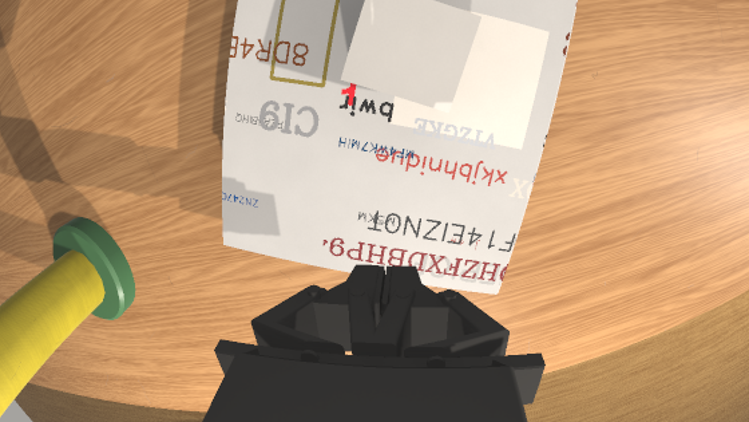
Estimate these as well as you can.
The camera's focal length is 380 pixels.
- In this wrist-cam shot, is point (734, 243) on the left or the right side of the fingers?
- Right.
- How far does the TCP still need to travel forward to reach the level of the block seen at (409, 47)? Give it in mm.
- Roughly 18 millimetres.
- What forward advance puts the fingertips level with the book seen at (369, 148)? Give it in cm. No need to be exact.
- Roughly 5 centimetres.
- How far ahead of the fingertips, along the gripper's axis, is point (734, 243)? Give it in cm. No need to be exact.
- Roughly 8 centimetres.
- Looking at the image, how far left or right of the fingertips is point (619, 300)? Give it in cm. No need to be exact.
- Right by 16 centimetres.
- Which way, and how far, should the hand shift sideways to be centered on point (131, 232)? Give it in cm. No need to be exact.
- Left by 20 centimetres.
